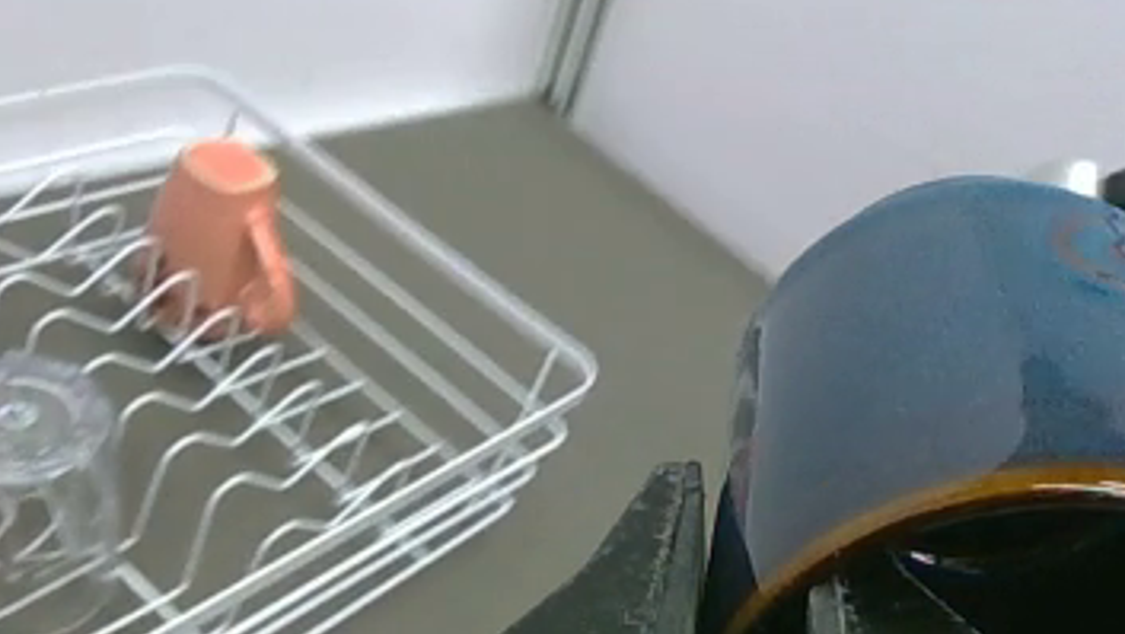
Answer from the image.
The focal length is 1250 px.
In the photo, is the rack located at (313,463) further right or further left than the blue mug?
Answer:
Left.
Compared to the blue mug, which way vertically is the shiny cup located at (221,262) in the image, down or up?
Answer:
Up.
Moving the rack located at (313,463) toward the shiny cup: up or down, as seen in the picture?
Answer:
Up.
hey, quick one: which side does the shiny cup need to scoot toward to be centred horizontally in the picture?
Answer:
Right.
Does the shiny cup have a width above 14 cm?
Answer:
No.
